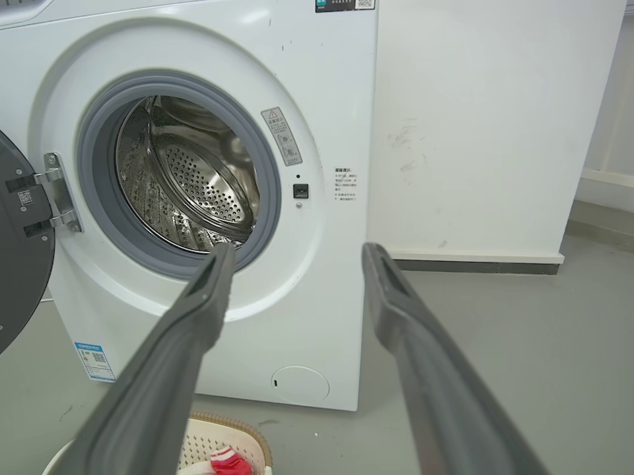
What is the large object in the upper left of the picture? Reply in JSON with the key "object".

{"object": "white front-loading washing machine"}

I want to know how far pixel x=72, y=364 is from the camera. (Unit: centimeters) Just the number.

79

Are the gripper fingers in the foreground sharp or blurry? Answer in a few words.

Blurry, out of focus

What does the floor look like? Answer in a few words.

Smooth, plain grey floor

